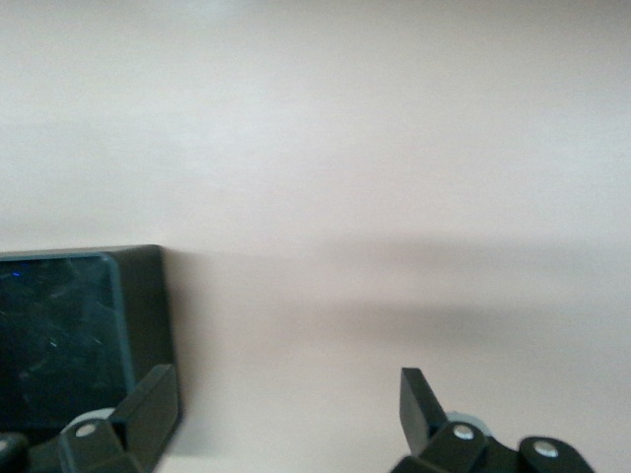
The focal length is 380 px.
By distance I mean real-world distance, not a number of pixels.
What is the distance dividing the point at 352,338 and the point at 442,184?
191mm

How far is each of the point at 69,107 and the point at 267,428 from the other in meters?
0.427

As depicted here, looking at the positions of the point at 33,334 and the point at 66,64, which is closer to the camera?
the point at 66,64

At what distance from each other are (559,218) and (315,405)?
33.2cm

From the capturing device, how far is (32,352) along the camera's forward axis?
1.498 ft

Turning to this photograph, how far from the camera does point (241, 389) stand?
44.4cm

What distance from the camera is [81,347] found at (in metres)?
0.449

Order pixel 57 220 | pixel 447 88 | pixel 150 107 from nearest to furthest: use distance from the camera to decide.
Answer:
pixel 447 88
pixel 150 107
pixel 57 220

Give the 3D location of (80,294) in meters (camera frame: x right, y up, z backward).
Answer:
(-0.275, -0.065, -0.438)

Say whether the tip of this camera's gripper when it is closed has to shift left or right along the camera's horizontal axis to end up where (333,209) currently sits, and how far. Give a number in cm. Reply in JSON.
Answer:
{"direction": "right", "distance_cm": 2.7}

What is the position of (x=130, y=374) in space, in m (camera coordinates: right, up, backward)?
(-0.167, -0.122, -0.337)

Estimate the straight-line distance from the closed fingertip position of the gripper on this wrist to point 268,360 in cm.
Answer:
28.7

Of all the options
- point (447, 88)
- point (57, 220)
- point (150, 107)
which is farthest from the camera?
point (57, 220)

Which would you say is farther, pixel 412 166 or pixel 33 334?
pixel 33 334

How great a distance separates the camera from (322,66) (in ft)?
1.266

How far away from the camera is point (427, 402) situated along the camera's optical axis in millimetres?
121

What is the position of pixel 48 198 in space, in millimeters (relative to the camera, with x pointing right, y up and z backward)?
(-308, 45, -432)

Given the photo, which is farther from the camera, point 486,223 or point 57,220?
point 57,220

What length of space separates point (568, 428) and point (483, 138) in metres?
0.330

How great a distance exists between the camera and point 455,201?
1.289 ft

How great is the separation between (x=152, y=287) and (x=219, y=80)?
0.227 meters

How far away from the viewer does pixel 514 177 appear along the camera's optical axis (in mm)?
384

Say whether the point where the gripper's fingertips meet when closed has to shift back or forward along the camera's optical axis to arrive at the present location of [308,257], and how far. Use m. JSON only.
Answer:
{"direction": "forward", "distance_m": 0.251}

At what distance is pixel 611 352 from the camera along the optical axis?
39.9 centimetres

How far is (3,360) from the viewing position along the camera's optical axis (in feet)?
1.514

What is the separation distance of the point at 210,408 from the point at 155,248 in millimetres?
201

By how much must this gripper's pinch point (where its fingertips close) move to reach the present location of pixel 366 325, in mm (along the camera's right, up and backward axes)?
(64, -37, -256)
